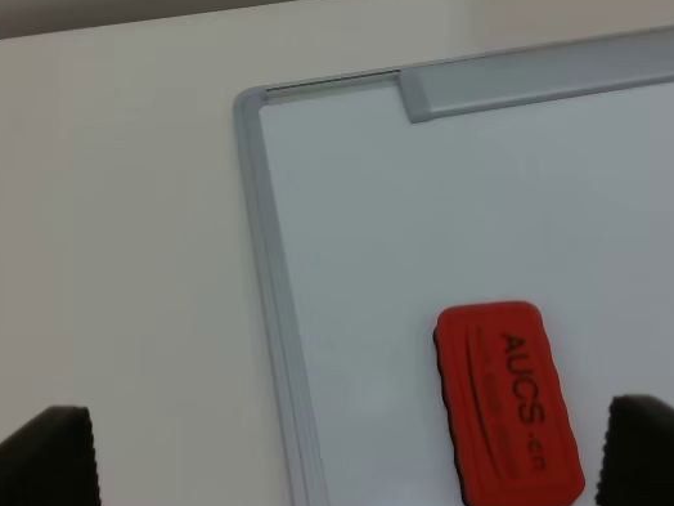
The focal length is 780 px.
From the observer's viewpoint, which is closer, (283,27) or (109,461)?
(109,461)

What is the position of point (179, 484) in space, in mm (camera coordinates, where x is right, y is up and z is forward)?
(-75, -110, 378)

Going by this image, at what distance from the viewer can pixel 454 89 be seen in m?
0.496

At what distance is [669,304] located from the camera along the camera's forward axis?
42.6cm

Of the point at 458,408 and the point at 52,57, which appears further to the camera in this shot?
the point at 52,57

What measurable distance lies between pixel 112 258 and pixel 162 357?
70 millimetres

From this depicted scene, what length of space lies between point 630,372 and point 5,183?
36.8cm

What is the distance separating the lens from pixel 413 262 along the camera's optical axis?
0.440 metres

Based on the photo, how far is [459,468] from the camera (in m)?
0.373

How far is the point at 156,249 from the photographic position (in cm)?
44.4

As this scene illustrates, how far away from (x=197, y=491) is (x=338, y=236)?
158 mm

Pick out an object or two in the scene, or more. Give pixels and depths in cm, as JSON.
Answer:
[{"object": "eraser", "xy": [508, 404], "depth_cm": 38.1}]

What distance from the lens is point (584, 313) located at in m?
0.424

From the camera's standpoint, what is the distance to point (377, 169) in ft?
1.553

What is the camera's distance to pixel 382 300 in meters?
0.428

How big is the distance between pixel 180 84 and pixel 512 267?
0.798 feet

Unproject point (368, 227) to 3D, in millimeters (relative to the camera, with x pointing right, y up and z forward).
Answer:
(18, 15, 452)
